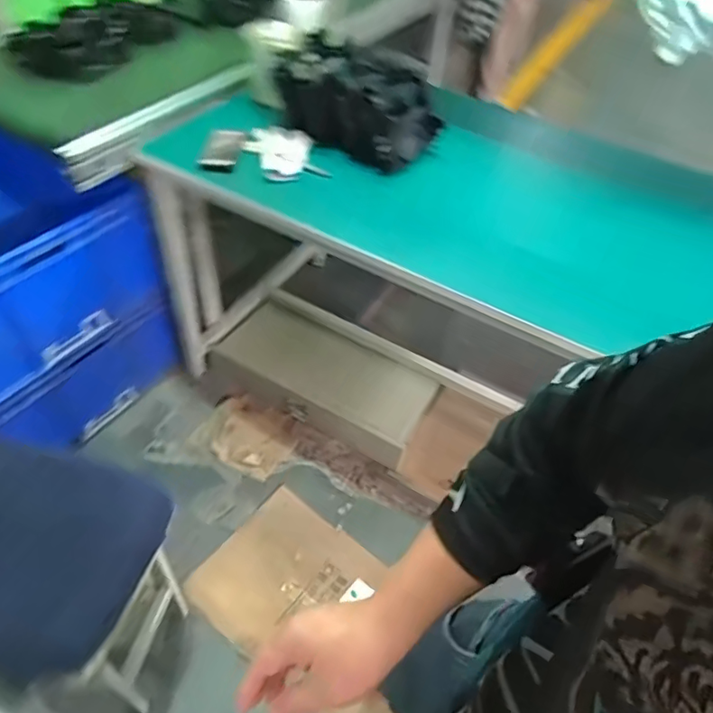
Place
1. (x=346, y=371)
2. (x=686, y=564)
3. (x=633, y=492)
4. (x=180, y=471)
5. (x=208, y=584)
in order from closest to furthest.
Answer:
1. (x=686, y=564)
2. (x=633, y=492)
3. (x=208, y=584)
4. (x=180, y=471)
5. (x=346, y=371)

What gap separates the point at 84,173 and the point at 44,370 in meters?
0.57

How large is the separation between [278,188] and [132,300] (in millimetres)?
651

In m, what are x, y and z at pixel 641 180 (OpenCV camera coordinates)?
(0.799, -0.493, 1.503)

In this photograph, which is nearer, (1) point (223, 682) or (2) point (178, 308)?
(1) point (223, 682)

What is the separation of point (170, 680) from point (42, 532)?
2.037 ft

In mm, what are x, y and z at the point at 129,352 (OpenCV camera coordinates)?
(-718, -13, 1695)

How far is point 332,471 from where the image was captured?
1.66 meters

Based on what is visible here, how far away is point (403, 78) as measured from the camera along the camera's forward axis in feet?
4.19

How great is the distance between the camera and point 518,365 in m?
1.89

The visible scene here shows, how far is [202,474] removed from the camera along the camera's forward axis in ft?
5.27

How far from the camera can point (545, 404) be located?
0.37 meters

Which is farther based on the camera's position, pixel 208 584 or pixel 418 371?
pixel 418 371

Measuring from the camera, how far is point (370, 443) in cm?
166.6

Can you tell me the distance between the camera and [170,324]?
5.533 ft

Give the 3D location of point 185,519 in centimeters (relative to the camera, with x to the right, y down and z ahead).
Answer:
(-45.8, 43.6, 143.4)

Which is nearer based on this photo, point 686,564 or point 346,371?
point 686,564

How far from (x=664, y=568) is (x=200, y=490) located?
1558mm

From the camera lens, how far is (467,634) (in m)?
0.57

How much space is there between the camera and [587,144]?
4.694ft

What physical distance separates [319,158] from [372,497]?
0.97 meters

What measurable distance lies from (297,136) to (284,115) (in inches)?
2.79

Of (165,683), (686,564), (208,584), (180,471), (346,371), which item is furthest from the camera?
(346,371)
